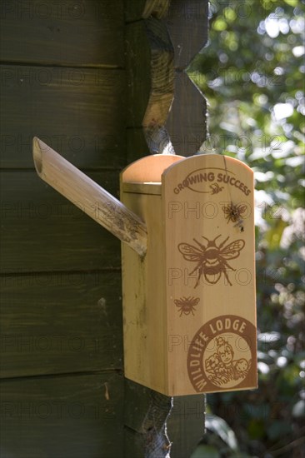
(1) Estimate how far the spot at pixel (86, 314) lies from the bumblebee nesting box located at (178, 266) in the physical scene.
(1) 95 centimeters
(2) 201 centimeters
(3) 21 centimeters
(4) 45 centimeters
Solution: (3) 21 centimeters
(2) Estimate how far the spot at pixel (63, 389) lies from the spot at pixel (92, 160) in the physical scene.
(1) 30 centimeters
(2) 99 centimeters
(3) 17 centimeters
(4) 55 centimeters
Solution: (1) 30 centimeters
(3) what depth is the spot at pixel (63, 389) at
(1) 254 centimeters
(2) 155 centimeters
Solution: (2) 155 centimeters
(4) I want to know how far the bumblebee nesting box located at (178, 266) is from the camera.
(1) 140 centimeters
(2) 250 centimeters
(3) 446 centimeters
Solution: (1) 140 centimeters
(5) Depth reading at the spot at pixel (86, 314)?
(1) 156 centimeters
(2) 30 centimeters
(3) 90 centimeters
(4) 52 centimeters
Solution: (1) 156 centimeters
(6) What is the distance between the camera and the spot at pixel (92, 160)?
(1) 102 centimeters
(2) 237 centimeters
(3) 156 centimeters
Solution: (3) 156 centimeters
